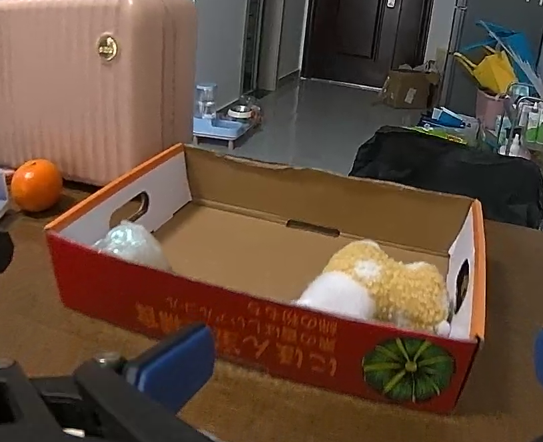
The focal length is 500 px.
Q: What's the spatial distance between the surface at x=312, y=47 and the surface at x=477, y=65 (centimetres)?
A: 245
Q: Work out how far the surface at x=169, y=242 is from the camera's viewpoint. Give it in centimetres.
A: 50
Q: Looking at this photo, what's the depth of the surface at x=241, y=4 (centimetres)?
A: 325
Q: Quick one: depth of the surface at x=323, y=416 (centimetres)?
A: 31
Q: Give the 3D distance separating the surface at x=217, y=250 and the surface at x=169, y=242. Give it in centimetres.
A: 5
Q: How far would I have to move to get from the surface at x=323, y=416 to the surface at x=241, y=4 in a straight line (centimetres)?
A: 337
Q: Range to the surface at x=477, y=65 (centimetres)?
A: 247
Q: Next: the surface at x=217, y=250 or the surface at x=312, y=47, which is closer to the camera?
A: surface at x=217, y=250
